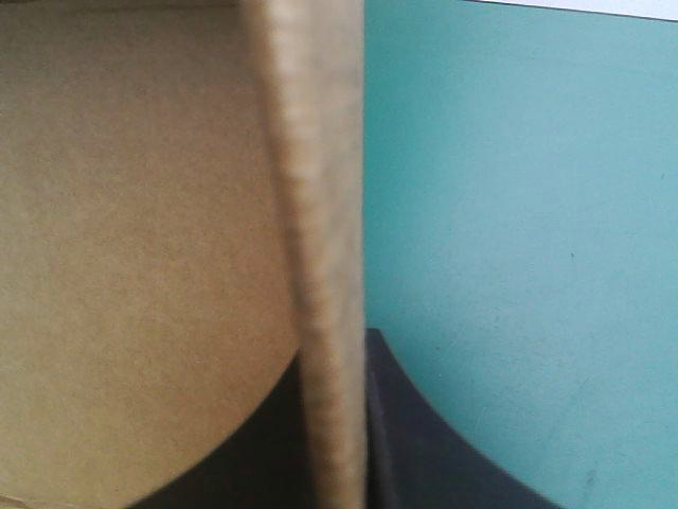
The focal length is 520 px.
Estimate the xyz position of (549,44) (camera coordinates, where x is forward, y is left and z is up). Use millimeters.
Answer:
(436, -175, 154)

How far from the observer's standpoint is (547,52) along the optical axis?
434 mm

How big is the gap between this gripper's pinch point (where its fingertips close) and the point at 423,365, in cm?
26.9

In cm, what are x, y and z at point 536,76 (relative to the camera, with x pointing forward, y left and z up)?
(42.9, -16.2, 12.4)

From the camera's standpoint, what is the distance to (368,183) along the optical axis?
0.433m

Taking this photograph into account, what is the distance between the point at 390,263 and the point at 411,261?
0.016 meters

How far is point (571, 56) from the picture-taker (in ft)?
1.402

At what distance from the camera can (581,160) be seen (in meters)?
0.397

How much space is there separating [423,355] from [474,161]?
15.8cm

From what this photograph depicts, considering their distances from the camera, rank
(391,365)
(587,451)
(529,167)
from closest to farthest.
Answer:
(391,365) < (587,451) < (529,167)

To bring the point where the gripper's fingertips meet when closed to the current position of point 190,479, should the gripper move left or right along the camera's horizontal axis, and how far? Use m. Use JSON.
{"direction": "left", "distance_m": 0.019}

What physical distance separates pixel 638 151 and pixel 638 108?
0.118ft

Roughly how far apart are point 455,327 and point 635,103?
8.63 inches

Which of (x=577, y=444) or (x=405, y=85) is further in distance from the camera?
(x=405, y=85)

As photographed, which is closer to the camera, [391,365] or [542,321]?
[391,365]

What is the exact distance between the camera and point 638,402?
33.6 centimetres

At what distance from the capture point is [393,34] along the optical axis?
47.9 cm

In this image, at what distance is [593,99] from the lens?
410 millimetres

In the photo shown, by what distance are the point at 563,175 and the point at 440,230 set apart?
10.0 cm

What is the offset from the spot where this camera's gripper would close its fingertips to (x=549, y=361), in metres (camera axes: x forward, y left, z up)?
(0.234, -0.142, -0.057)

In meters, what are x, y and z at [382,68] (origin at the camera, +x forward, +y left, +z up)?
(0.469, -0.040, 0.144)

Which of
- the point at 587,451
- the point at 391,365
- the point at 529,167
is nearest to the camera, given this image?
the point at 391,365

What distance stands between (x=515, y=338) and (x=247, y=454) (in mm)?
328

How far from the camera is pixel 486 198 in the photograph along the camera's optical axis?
40.5 cm

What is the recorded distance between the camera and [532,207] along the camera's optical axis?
1.292ft

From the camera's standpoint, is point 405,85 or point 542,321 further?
point 405,85

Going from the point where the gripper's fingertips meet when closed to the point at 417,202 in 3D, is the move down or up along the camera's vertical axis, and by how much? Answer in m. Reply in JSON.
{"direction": "up", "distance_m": 0.054}
